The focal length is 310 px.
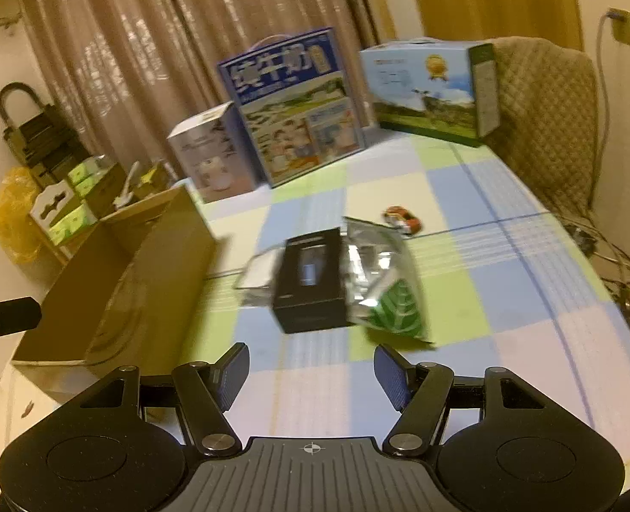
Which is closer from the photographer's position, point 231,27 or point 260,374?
point 260,374

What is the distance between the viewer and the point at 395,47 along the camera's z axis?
548mm

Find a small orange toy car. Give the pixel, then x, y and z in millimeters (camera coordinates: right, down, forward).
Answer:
(402, 219), at (119, -51, 428)

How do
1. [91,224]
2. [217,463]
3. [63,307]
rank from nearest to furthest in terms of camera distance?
1. [217,463]
2. [63,307]
3. [91,224]

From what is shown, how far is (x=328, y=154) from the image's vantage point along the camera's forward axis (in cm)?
64.3

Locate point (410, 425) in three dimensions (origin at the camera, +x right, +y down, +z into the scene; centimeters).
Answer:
(2.1, 3.7, 6.1)

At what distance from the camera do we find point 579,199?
2.364ft

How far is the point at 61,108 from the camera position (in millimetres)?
1449

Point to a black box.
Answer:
[312,276]

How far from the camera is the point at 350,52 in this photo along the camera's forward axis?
1.268 m

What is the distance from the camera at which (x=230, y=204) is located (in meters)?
0.657

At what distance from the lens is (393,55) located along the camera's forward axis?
1.824ft

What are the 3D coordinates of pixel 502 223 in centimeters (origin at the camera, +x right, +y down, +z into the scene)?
(26.0, -4.7, 38.8)

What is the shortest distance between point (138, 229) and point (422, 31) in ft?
2.512

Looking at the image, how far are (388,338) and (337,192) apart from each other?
0.318m

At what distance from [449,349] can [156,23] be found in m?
1.834

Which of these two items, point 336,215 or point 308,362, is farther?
point 336,215

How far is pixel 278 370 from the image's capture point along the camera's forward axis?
0.327 m

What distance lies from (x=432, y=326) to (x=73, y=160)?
2193 mm
